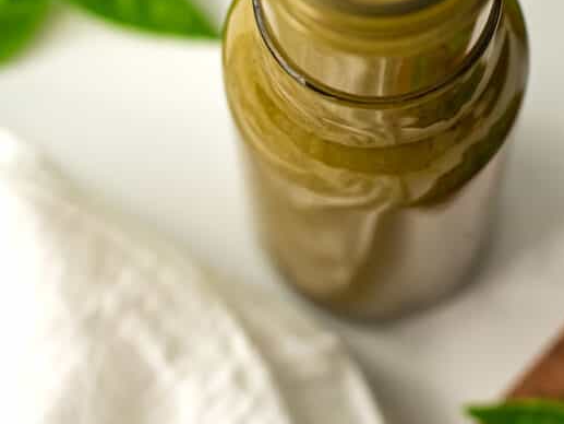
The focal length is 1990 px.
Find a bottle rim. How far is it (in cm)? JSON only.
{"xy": [368, 9], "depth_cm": 32.5}
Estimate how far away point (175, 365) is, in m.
0.45
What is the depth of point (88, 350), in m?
0.44
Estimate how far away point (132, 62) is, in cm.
50.9
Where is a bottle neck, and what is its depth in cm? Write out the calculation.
Position in the image: (375, 48)
Edges: (266, 46), (484, 46)
Apparent size = 484 − 266 = 218 px
Physical size ≈ 3.7 cm
Depth = focal length × physical size ÷ apparent size = 1990 × 3.7 ÷ 218 = 33.8 cm
